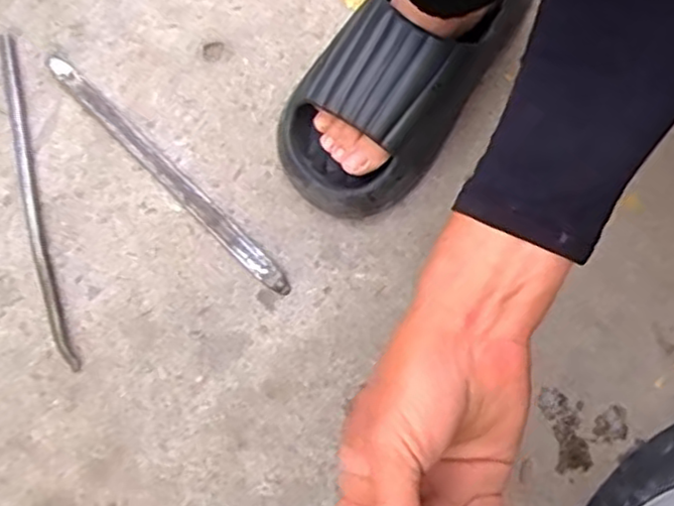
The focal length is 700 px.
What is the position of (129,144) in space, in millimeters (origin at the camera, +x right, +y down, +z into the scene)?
(-172, -90, 597)

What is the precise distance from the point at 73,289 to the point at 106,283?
26 mm

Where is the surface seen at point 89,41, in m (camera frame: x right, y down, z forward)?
(-0.216, -0.184, 0.629)

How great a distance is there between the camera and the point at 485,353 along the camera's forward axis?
31.2cm

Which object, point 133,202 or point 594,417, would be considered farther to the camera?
point 133,202

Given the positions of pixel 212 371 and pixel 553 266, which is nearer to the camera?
pixel 553 266

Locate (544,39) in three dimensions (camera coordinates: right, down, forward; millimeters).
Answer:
(99, -102, 330)

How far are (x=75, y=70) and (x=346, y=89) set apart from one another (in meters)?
0.24

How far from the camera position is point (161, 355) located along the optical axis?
561 millimetres

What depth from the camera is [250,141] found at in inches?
23.70

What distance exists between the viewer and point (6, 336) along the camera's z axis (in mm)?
569

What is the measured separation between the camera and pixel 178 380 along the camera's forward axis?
0.56 meters

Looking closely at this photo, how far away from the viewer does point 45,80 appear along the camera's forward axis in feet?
2.03

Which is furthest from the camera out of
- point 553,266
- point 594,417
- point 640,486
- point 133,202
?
point 133,202

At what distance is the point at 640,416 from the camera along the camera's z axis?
1.724ft

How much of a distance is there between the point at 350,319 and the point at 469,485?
24.7 cm

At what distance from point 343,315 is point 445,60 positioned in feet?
0.70

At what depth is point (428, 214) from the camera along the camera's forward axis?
1.894ft

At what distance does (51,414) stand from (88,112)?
0.814ft

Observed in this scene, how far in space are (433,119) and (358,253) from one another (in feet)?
0.40

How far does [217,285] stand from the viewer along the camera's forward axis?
573 mm

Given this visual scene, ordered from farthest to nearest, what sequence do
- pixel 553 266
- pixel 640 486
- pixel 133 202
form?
pixel 133 202 → pixel 640 486 → pixel 553 266
